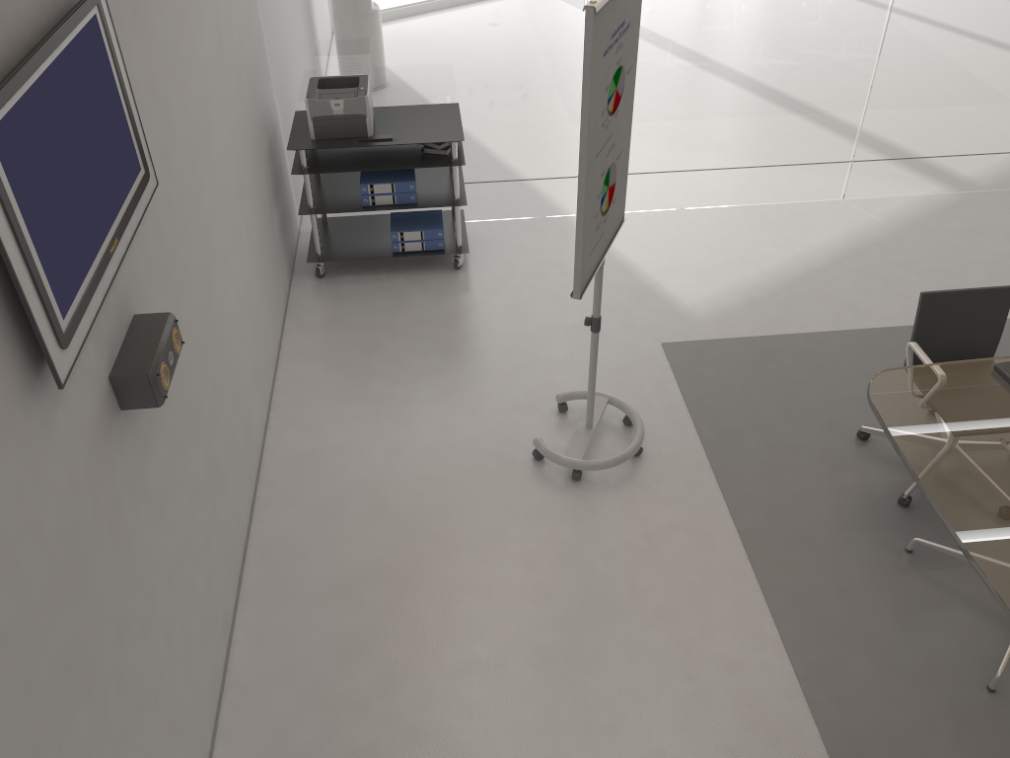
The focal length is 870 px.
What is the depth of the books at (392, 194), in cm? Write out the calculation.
Edges: (361, 195), (416, 192)
Physical size ≈ 33.0 cm
Size in the image = √((416 - 361)² + (195 - 192)²) = 55 px
Distance = focal length × physical size / size in the image = 870 × 33.0 / 55 = 522.0 cm
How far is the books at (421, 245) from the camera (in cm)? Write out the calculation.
Edges: (391, 247), (444, 244)
Physical size ≈ 32.7 cm
Size in the image = √((444 - 391)² + (247 - 244)²) = 53 px
Distance = focal length × physical size / size in the image = 870 × 32.7 / 53 = 536.8 cm
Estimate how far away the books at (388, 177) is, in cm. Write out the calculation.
Edges: (359, 180), (415, 180)
Physical size ≈ 32.9 cm
Size in the image = 415 - 359 = 56 px
Distance = focal length × physical size / size in the image = 870 × 32.9 / 56 = 511.1 cm
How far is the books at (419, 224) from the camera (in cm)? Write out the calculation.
Edges: (390, 227), (443, 225)
Physical size ≈ 32.8 cm
Size in the image = √((443 - 390)² + (227 - 225)²) = 53 px
Distance = focal length × physical size / size in the image = 870 × 32.8 / 53 = 538.4 cm
